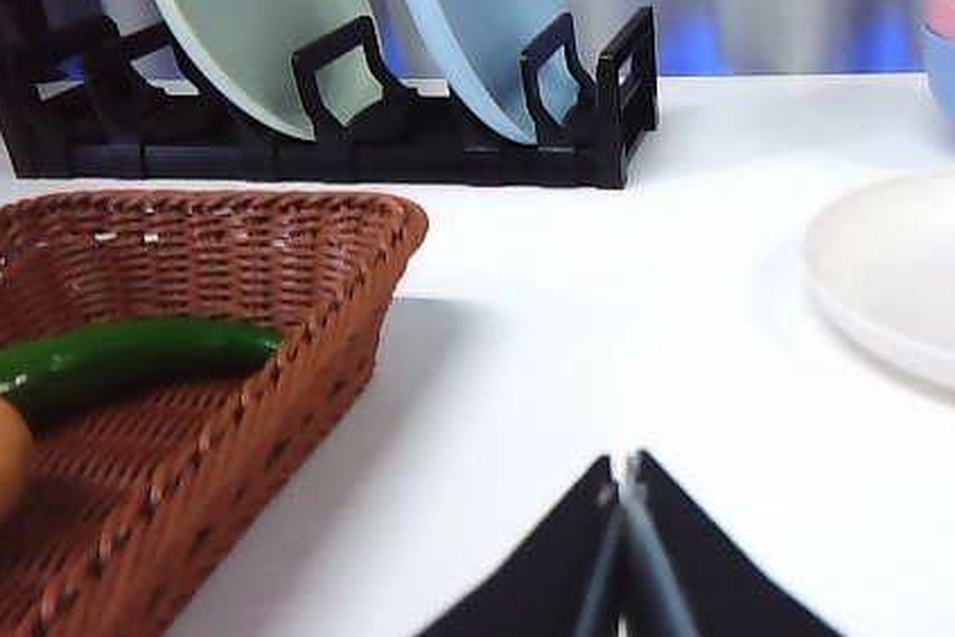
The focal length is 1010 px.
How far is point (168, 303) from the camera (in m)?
0.449
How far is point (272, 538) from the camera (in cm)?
33.9
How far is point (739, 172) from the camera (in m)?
0.617
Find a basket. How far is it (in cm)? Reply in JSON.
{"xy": [163, 258], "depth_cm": 44.7}
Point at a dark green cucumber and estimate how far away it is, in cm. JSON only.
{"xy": [62, 376], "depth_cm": 36.6}
